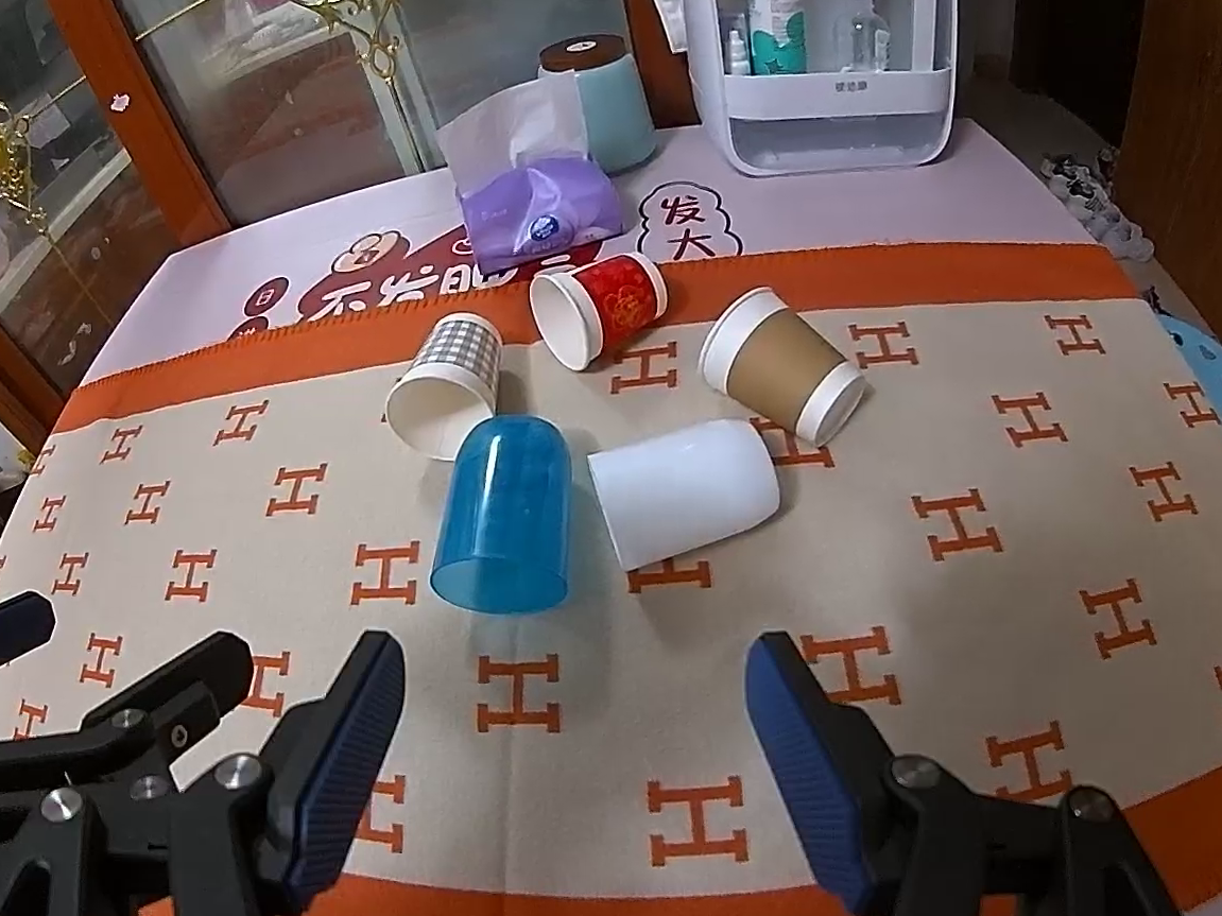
- the white cup at (681, 490) camera distance: 32.7 cm
- the blue cup at (510, 490) estimated length: 11.1 cm
- the white cup at (681, 490) actual length: 9.3 cm
- object width the white cup at (681, 490): 6.2 cm
- the blue cup at (510, 490) width (real): 6.8 cm
